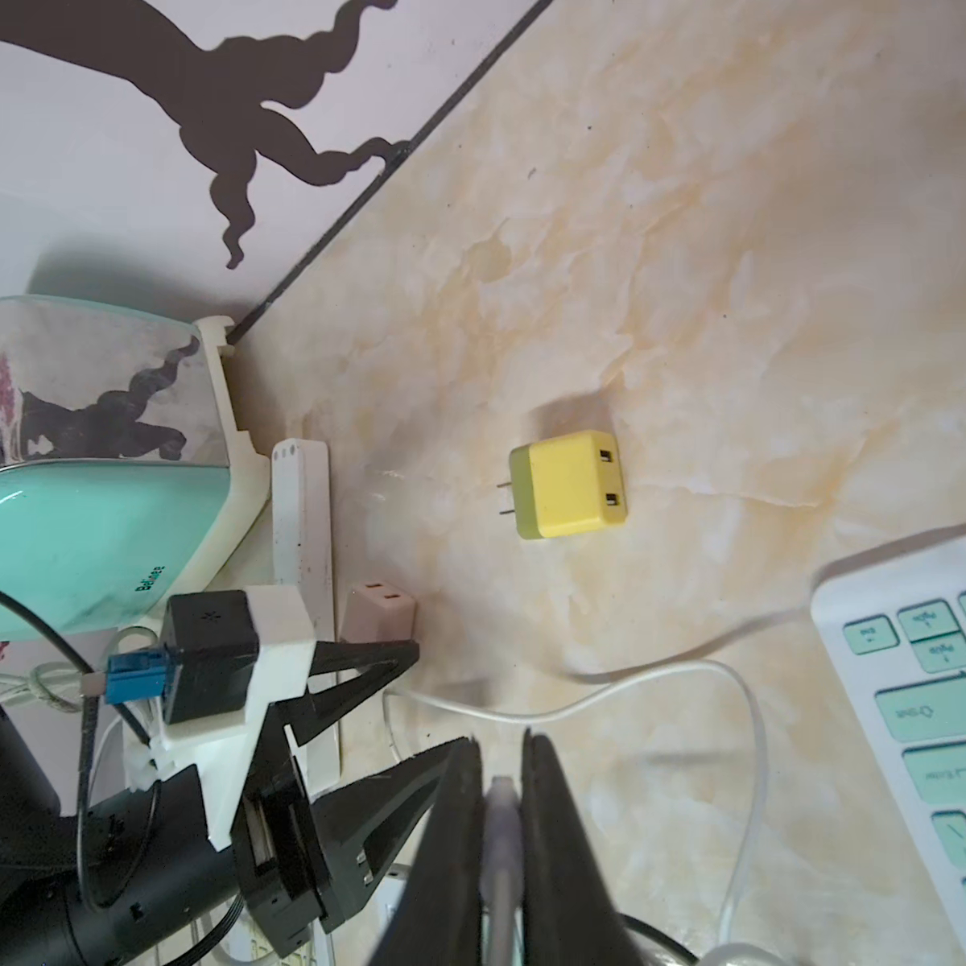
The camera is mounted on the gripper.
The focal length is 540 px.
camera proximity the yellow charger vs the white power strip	The yellow charger.
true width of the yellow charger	5.3 centimeters.
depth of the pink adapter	33.0 centimeters.
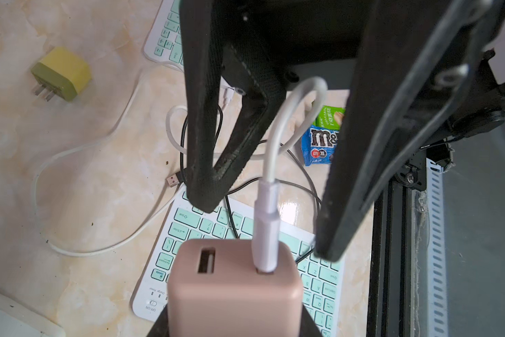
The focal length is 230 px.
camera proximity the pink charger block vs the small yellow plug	The pink charger block.
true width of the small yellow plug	6.4 centimeters.
